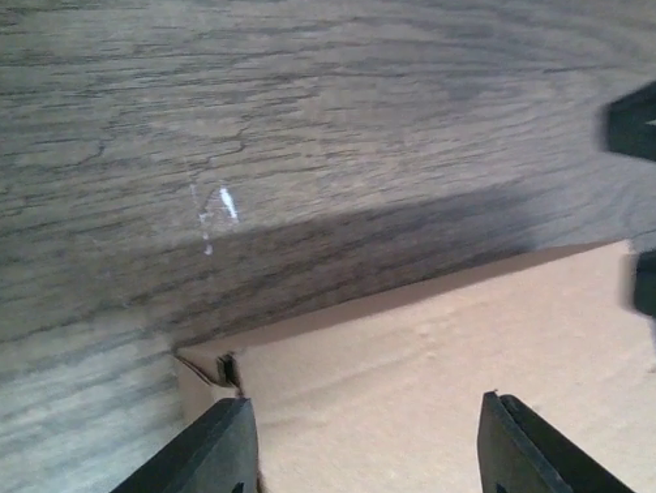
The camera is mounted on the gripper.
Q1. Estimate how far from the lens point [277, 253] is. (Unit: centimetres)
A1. Estimated at 18.6 centimetres.

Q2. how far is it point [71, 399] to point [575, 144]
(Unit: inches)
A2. About 10.4 inches.

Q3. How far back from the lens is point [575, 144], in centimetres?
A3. Its depth is about 27.4 centimetres.

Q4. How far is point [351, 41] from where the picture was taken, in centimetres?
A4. About 20.6 centimetres.

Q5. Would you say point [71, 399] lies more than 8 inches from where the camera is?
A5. no

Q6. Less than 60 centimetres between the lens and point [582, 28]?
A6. yes

